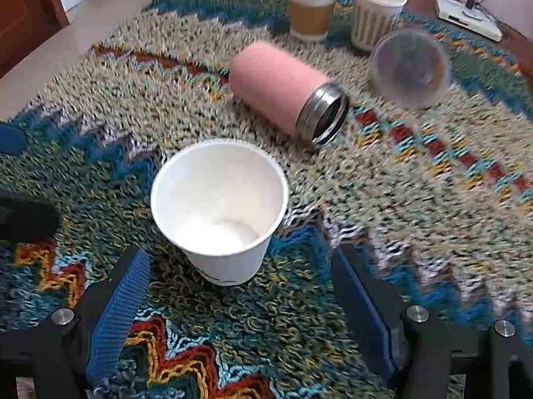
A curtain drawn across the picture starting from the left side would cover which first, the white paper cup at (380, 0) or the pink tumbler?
the pink tumbler
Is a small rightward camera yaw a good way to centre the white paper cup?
yes
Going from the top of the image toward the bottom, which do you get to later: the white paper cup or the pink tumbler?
the pink tumbler
